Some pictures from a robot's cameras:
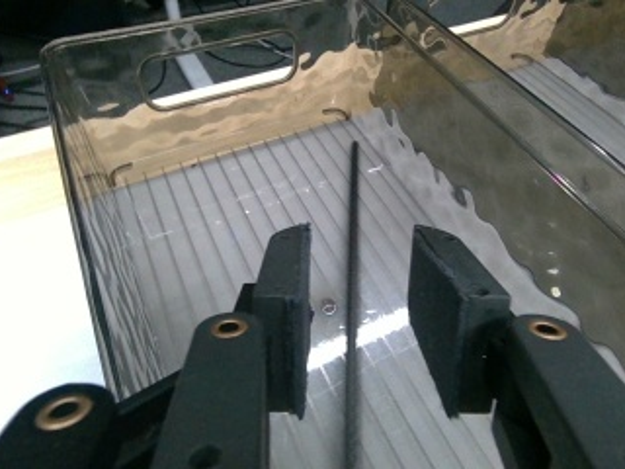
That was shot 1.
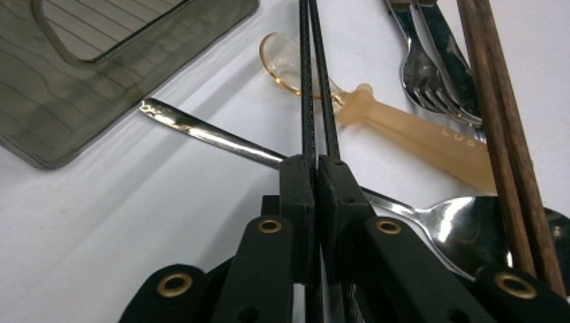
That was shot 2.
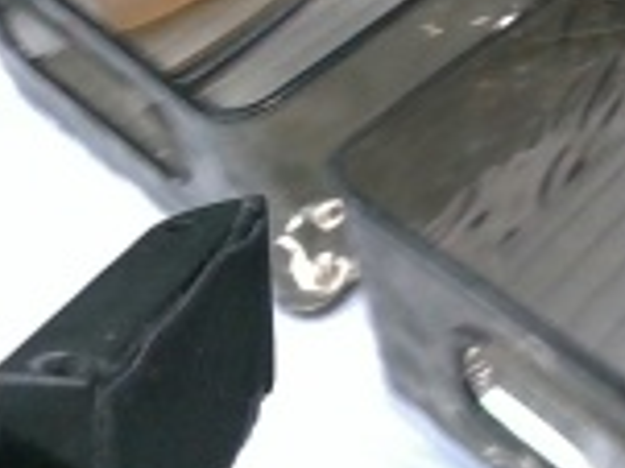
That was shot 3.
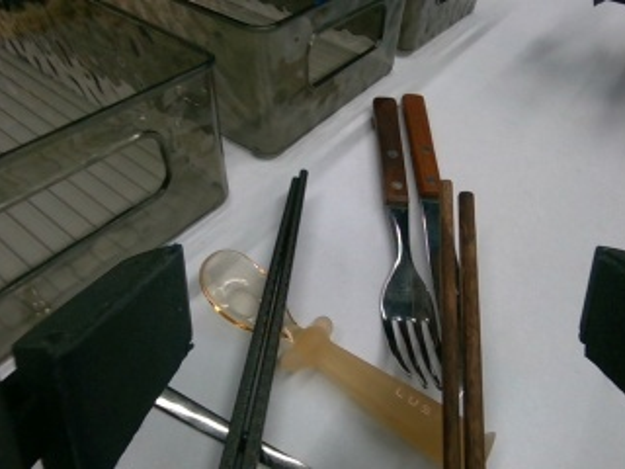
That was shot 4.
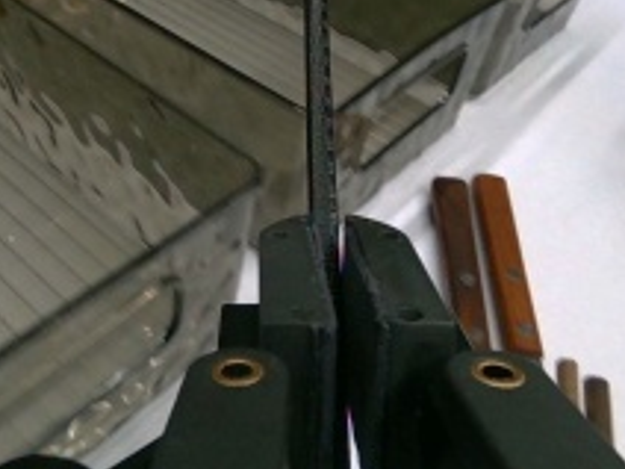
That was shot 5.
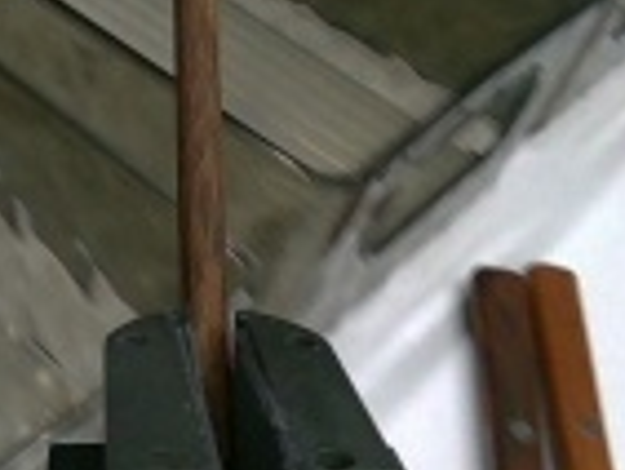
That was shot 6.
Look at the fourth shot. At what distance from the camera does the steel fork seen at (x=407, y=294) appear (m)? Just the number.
0.190
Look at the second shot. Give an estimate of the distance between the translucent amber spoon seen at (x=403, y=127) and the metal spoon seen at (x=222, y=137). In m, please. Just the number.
0.082
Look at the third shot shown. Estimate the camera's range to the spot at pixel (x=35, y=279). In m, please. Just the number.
0.267
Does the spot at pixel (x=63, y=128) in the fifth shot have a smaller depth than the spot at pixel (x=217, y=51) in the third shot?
Yes
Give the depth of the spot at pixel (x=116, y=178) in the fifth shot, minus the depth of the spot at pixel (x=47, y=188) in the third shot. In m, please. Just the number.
-0.050
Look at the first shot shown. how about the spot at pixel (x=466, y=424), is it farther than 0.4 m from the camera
No
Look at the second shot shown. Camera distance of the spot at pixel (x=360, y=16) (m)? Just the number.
0.188
